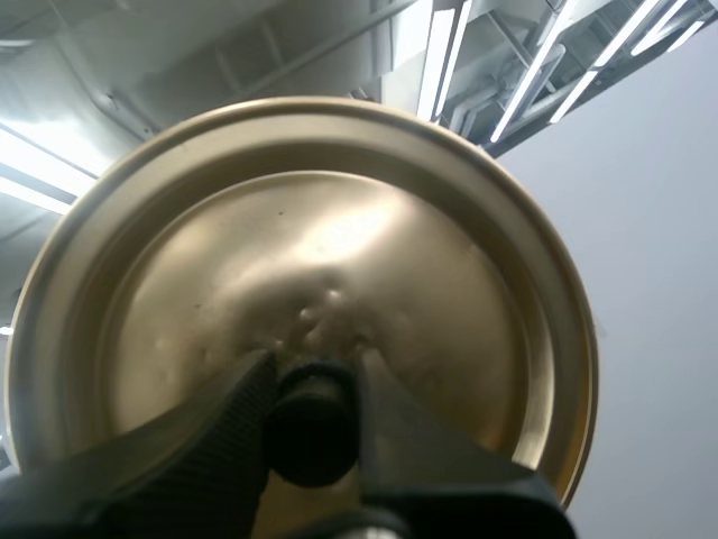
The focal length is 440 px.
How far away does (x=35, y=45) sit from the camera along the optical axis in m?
1.41

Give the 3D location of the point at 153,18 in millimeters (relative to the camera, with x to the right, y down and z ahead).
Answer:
(-736, -860, 1486)

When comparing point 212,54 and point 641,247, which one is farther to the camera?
point 212,54

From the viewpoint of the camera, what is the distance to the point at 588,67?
10.367ft

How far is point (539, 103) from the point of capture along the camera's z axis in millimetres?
3309

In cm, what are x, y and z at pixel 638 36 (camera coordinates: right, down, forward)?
(181.1, -154.5, 287.6)

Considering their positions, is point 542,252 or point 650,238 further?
point 650,238

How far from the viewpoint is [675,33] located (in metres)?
3.04

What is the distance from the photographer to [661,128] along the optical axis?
46.8cm

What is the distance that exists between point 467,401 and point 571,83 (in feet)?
12.34

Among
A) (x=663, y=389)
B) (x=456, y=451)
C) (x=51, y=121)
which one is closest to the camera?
(x=456, y=451)

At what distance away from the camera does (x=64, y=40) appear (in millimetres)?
1445

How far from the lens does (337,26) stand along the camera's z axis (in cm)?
186.5

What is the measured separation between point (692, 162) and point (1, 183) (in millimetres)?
2393

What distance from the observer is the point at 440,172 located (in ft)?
0.49

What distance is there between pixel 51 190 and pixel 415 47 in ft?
6.21

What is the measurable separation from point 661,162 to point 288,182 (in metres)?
0.47
